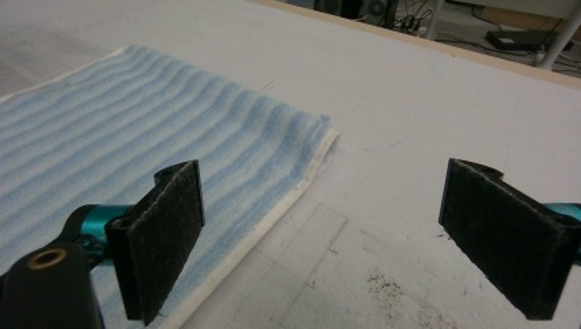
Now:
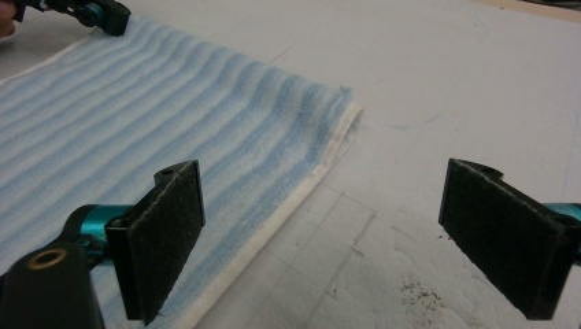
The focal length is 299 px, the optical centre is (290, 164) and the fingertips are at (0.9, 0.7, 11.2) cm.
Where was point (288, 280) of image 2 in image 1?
[274, 274]
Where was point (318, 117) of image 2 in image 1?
[302, 139]
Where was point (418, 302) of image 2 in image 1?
[382, 290]
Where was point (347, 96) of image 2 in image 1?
[327, 123]
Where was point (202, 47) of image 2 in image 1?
[200, 75]
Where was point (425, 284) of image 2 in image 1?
[387, 276]
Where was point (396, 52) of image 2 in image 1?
[367, 88]
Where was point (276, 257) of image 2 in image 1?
[263, 255]
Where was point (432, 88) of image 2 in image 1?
[396, 118]
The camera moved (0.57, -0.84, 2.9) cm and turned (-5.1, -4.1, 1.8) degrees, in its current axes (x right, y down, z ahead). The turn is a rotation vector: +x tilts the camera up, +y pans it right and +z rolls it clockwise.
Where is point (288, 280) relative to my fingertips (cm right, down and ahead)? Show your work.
Match in image 1: (274, 274)
Lens distortion: small
Without the rotation = (274, 274) rotated by (5.1, 4.1, -1.8) degrees = (299, 245)
Shift in y = 245 − 280 = -35 px
Pixels from centre = 245 − 164 = 81 px
Depth = (focal length × move down − pixels from centre × move ahead) ÷ shift = (299 × (-0.84) − 81 × 2.9) ÷ (-35) = (-251.16 − 234.9) ÷ (-35) = -486.06 ÷ (-35) = 13.9 cm
Right of the camera = (x − centre x) × depth ÷ focal length = (288 − 290) × 13.9 ÷ 299 = -0.1 cm
Down from the camera = (y − centre y) × depth ÷ focal length = (280 − 164) × 13.9 ÷ 299 = 5.4 cm
Offset = (right, down, depth) − fingertips = (-0.1, 5.4, 13.9) − (0.9, 0.7, 11.2) = (-1.0, 4.7, 2.7) cm
Between the fingers? no
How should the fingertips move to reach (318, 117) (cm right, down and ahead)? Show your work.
Match in image 1: (302, 139)
Lens distortion: small
Without the rotation = (302, 139) rotated by (5.1, 4.1, -1.8) degrees = (323, 111)
Shift in y = 111 − 117 = -6 px, too small to triangulate
Depth ≈ 19.8 cm
Right of the camera = (x − centre x) × depth ÷ focal length = (318 − 290) × 19.8 ÷ 299 = 1.9 cm
Down from the camera = (y − centre y) × depth ÷ focal length = (117 − 164) × 19.8 ÷ 299 = -3.1 cm
Offset = (right, down, depth) − fingertips = (1.9, -3.1, 19.8) − (0.9, 0.7, 11.2) = (1.0, -3.8, 8.6) cm
Between the fingers? no
